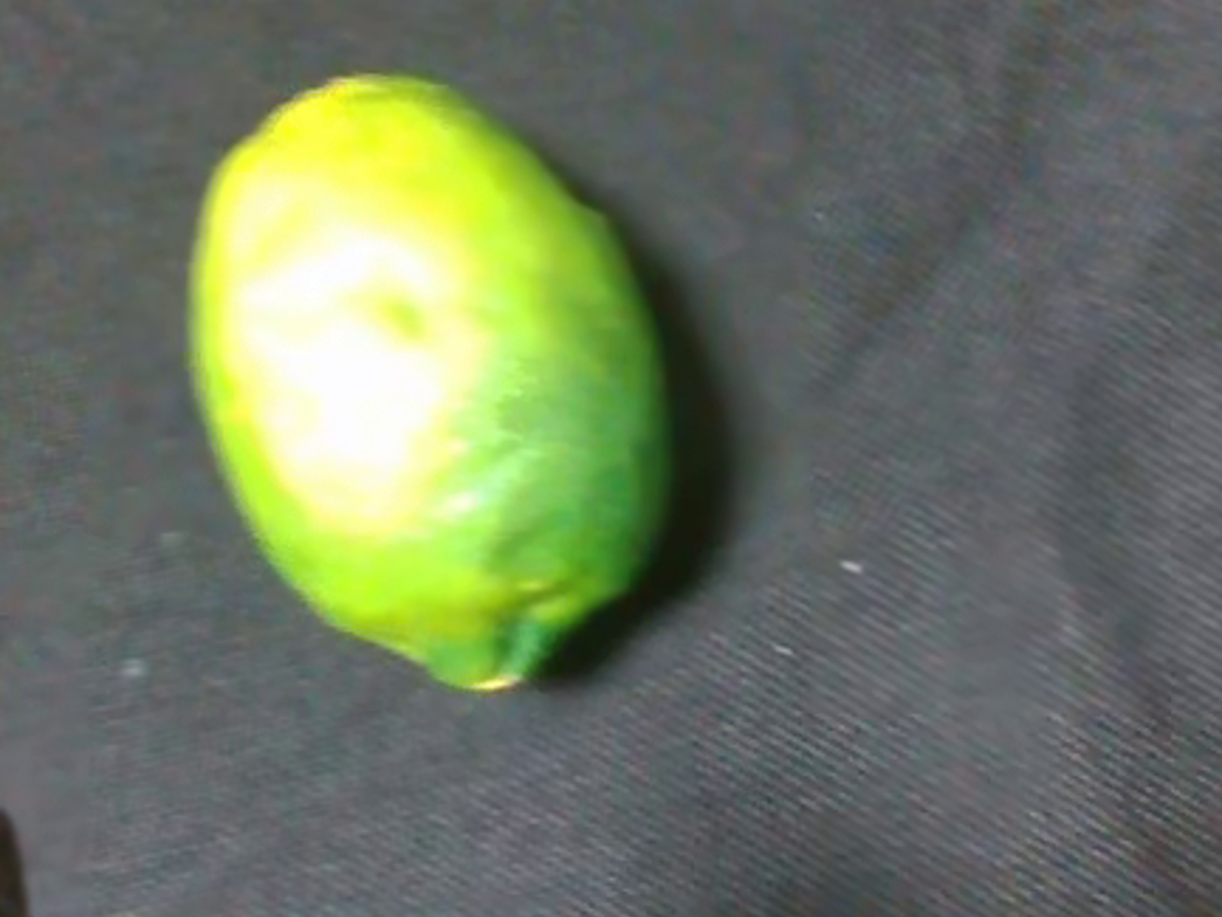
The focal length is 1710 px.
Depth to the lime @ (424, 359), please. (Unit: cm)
21.5 cm.
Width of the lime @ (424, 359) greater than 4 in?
No.
